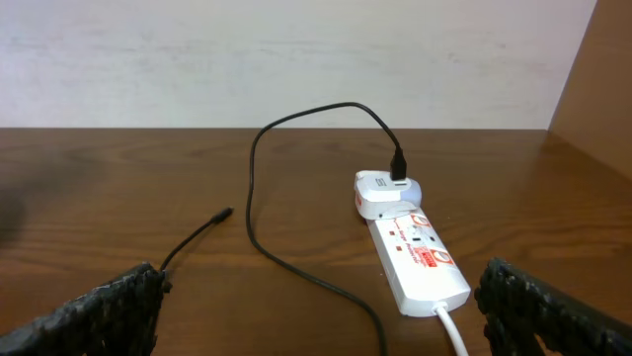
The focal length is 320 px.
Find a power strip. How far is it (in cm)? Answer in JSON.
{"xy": [427, 281], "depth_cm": 27.4}
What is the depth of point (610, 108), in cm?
52.2
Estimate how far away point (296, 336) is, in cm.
25.6
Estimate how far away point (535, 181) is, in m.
0.457
